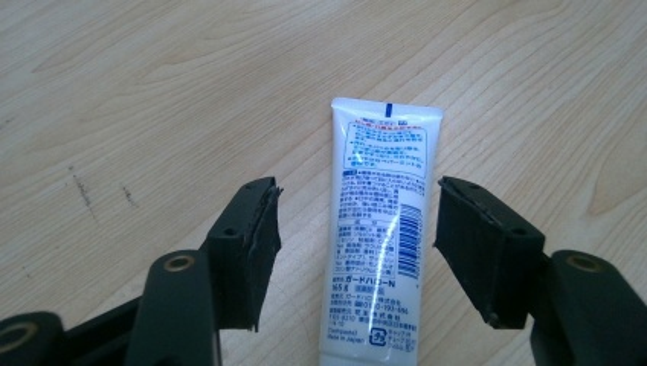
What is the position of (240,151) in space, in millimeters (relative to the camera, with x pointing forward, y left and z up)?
(193, 49, 18)

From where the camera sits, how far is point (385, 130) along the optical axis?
0.589 feet

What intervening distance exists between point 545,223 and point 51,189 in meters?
0.276

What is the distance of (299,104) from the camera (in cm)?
20.0

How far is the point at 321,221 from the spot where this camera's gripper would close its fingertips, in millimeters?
66

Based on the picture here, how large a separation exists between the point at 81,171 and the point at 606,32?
331 mm

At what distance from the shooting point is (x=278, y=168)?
0.188 metres

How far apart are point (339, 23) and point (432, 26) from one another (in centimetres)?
6.0

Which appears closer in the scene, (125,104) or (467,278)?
(467,278)

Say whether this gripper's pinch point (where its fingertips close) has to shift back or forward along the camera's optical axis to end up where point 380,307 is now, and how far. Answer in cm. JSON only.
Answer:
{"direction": "forward", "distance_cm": 1.8}

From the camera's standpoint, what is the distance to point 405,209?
149 mm

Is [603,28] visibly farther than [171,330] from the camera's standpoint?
Yes

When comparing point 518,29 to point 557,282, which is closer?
point 557,282

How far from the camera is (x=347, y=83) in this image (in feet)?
0.668

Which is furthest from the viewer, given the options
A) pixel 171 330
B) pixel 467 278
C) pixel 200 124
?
pixel 200 124

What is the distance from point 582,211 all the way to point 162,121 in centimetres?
24.2

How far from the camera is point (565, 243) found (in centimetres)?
16.7

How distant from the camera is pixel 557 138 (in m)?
0.185

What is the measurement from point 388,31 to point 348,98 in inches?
2.22

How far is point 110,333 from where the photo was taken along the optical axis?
62 mm

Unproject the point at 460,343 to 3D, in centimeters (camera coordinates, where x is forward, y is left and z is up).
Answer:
(15.4, -6.4, -7.5)

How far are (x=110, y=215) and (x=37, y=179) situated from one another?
2.16 inches

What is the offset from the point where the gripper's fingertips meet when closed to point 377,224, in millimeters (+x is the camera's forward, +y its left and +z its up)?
(31, -14, -11)

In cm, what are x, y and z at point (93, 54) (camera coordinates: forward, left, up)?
(22.1, 15.5, 8.7)

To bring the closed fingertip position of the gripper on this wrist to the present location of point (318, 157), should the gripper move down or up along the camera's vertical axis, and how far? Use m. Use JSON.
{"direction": "up", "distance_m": 0.022}

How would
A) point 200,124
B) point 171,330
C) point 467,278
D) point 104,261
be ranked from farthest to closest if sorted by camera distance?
point 200,124 → point 104,261 → point 467,278 → point 171,330

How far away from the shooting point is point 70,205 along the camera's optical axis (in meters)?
0.188
